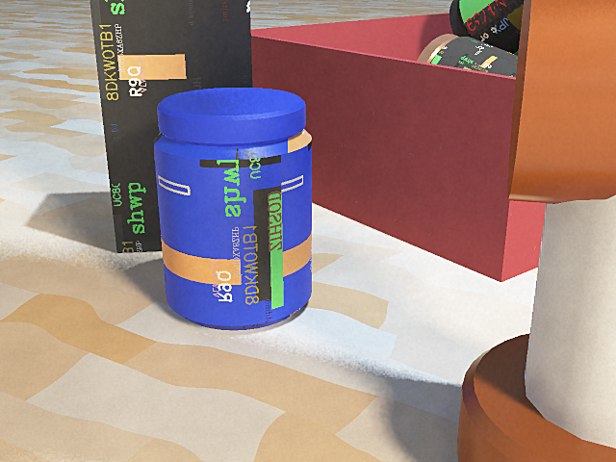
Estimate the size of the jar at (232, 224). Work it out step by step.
Physical size ≈ 12.9 cm
Endpoints: (232, 88), (232, 329)
Size in the image = 329 - 88 = 241 px
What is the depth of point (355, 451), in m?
0.292
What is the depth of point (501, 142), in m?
0.412
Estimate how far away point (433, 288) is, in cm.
42.9
